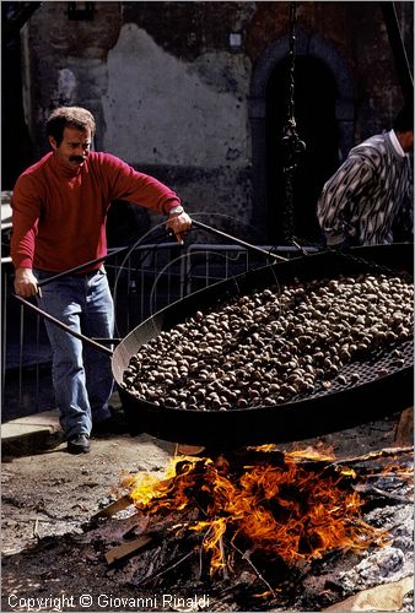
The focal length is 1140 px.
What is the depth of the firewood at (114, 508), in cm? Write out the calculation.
Endpoints: (93, 519), (130, 497)
Real size: about 22.5 cm
Size in the image = sqrt((130 - 93)^2 + (519 - 497)^2) = 43 px
Depth = focal length * real size / size in the image = 1140 * 22.5 / 43 = 596.5 cm
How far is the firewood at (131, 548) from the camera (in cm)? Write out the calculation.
Endpoints: (105, 560), (151, 537)
Real size: about 24.3 cm
Size in the image = sqrt((151 - 105)^2 + (560 - 537)^2) = 51 px
Depth = focal length * real size / size in the image = 1140 * 24.3 / 51 = 543.2 cm
